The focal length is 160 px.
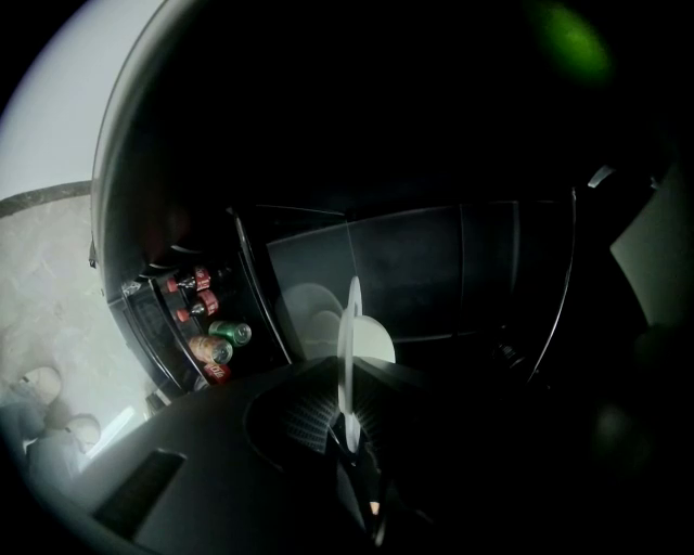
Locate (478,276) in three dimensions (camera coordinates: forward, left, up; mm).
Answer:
(263, -251, 2)

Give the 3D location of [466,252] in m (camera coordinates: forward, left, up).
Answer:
(0.258, -0.218, 0.047)

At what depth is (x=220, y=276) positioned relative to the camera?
35.0cm

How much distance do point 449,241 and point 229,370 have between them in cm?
54.0

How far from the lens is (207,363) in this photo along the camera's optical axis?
0.912 ft

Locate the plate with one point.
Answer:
(349, 346)

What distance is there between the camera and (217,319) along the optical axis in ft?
1.080

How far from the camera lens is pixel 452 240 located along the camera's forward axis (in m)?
0.258

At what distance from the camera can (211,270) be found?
33.3 cm

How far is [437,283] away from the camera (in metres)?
0.286

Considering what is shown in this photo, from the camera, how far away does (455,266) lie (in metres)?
0.270

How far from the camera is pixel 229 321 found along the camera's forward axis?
13.29 inches

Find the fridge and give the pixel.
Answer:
(434, 270)

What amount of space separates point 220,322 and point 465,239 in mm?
549
